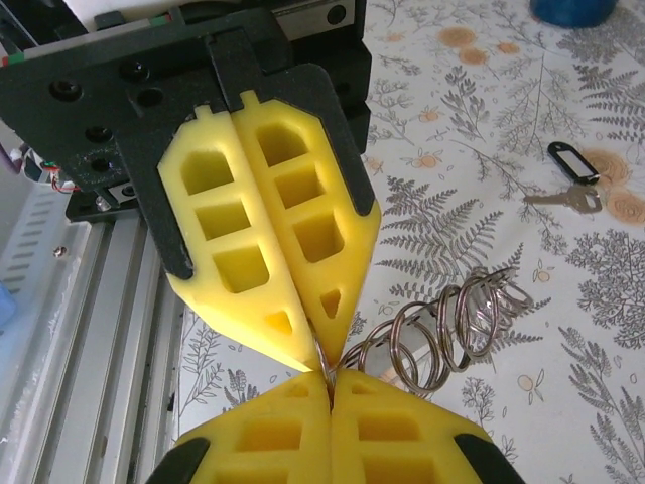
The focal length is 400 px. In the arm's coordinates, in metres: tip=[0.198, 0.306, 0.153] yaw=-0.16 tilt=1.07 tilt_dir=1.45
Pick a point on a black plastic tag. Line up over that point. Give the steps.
Black plastic tag: pixel (573, 162)
Spot straight below the gripper: (348, 464)
Error right in the image ~ 0.184 m
Error up in the image ~ 0.199 m
Image right, in the arm's axes = (cos(yaw), sin(yaw)) = (cos(-0.16), sin(-0.16)) = (0.987, -0.159)
Image up, in the arm's axes = (-sin(yaw), cos(yaw)) = (0.159, 0.987)
Move = error right * image right + error up * image up = 0.184 * (0.987, -0.159) + 0.199 * (0.159, 0.987) = (0.213, 0.167) m
Goal = tip + move = (0.198, 0.306) + (0.213, 0.167) = (0.411, 0.473) m
Length of the move = sqrt(0.213**2 + 0.167**2) = 0.271 m
Lined up already (within 0.02 m)? 0.271 >= 0.02, so no
